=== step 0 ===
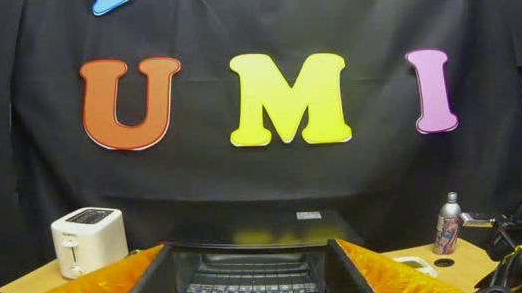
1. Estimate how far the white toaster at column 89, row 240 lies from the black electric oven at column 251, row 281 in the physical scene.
around 12.8 inches
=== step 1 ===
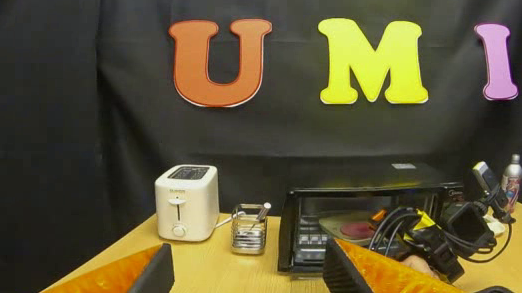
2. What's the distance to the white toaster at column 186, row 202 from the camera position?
around 24.6 inches
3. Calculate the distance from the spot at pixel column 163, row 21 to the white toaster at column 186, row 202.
around 24.7 inches
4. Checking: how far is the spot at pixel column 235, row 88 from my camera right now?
around 34.6 inches
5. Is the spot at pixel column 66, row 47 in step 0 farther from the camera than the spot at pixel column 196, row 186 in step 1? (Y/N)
Y
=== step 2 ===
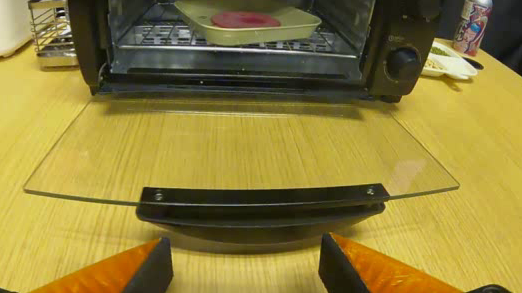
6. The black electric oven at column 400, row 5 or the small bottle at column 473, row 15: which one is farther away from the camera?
the small bottle
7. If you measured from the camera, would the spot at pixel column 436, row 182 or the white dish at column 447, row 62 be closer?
the spot at pixel column 436, row 182
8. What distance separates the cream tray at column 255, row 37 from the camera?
around 11.0 inches
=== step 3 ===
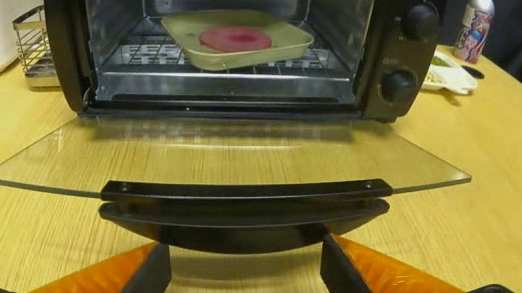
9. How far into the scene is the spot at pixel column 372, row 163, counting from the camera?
around 10.5 inches
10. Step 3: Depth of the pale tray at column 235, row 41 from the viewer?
around 11.5 inches
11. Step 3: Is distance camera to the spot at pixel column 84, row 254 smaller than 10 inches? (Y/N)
Y
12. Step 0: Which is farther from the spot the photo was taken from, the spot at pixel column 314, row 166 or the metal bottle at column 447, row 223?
the spot at pixel column 314, row 166
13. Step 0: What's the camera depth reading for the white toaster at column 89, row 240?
around 21.2 inches
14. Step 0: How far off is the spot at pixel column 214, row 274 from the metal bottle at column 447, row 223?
around 20.6 inches
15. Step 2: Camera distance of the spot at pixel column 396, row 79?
around 10.9 inches
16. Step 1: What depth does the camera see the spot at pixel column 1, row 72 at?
around 22.0 inches
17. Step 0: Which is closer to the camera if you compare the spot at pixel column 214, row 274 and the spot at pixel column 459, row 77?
the spot at pixel column 214, row 274
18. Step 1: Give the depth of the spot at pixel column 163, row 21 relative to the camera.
around 34.3 inches
